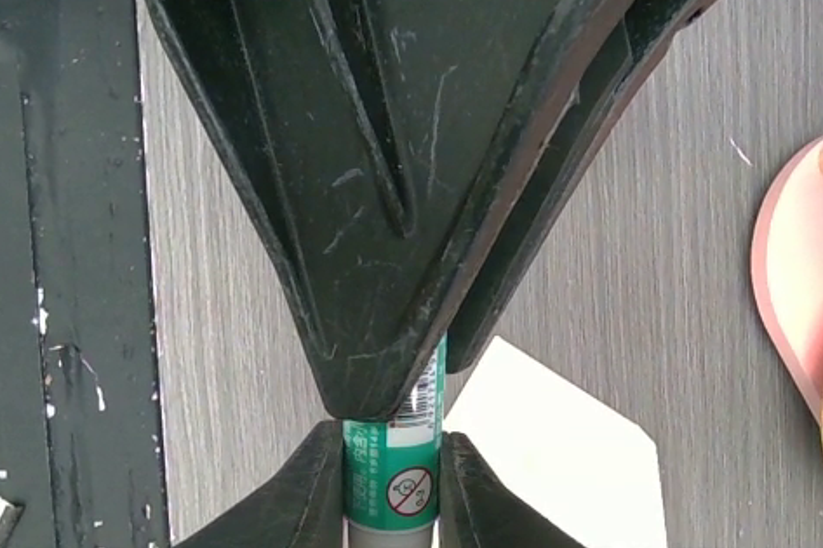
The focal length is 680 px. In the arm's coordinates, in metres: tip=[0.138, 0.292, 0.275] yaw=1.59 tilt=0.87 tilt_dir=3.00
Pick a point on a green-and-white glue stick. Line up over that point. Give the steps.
Green-and-white glue stick: at (392, 458)
Going straight down, the gripper lands at: (391, 445)
Gap right in the image ≈ -0.004 m
Gap up in the image ≈ 0.001 m
Image right, in the arm's axes = (cos(yaw), sin(yaw)) = (cos(1.59), sin(1.59)) = (-0.019, 1.000)
Image up, in the arm's axes = (-sin(yaw), cos(yaw)) = (-1.000, -0.019)
Move = gap right · image right + gap up · image up = -0.004 · (-0.019, 1.000) + 0.001 · (-1.000, -0.019) = (-0.001, -0.004) m
Target = tip + move = (0.138, 0.292) + (-0.001, -0.004) = (0.137, 0.288) m
Distance to move = √((-0.001)² + (-0.004)²) = 0.004 m
Already lined up (within 0.02 m)? 0.004 < 0.02, so yes
